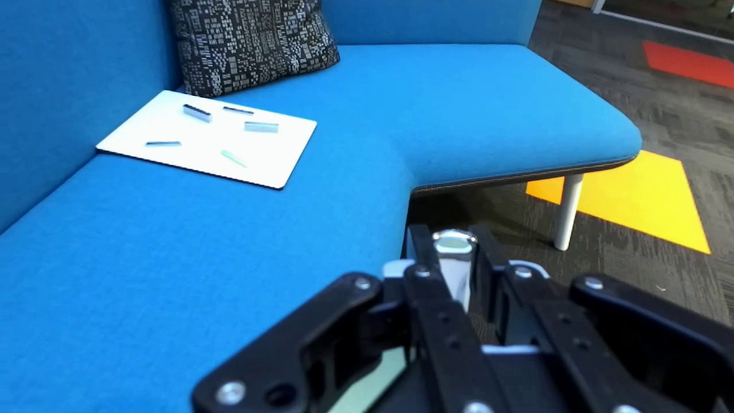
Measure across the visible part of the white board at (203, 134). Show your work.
Real span ≈ 28.7 cm
Opposite edges: (128, 119), (300, 155)
Span in the image = √((300 − 128)² + (155 − 119)²) = 176 px
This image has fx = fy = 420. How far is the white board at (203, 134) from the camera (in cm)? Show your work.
Distance = focal length × real span / span in the image = 420 × 28.7 / 176 = 68.5 cm
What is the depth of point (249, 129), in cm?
71.4
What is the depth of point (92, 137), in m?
0.623
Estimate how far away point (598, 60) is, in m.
2.475
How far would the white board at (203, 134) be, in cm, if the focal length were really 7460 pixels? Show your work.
Distance = focal length × real span / span in the image = 7460 × 28.7 / 176 = 1216.5 cm
